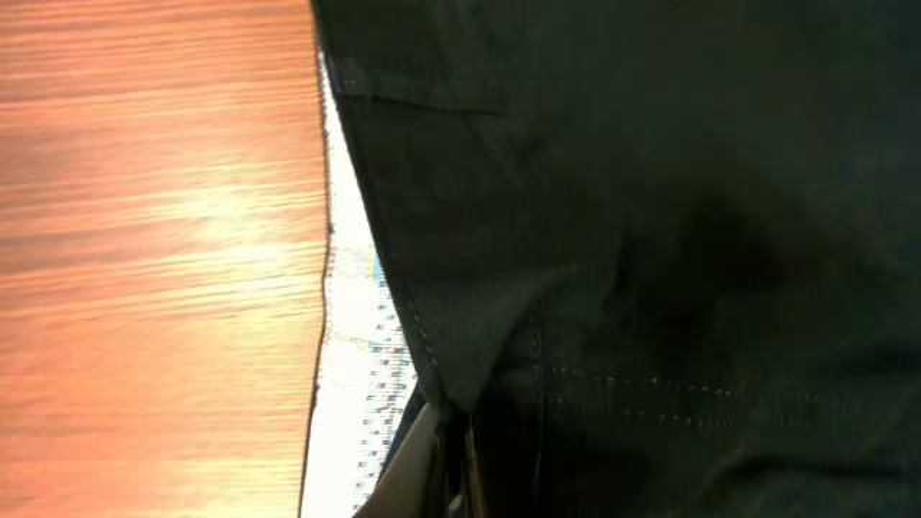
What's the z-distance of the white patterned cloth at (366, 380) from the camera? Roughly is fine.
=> 20 centimeters
